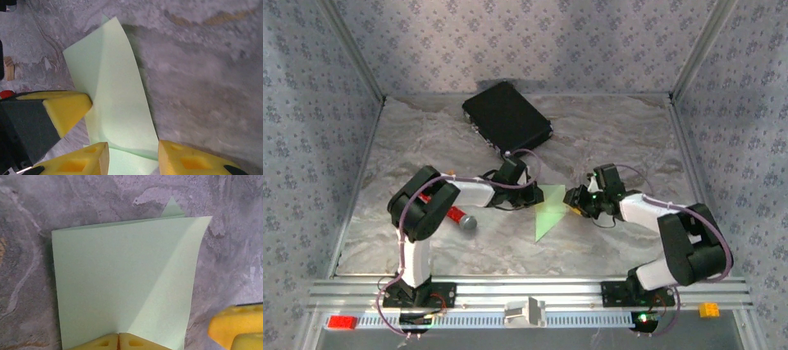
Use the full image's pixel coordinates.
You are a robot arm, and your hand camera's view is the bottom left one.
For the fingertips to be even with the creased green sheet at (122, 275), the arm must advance 11 millimetres.
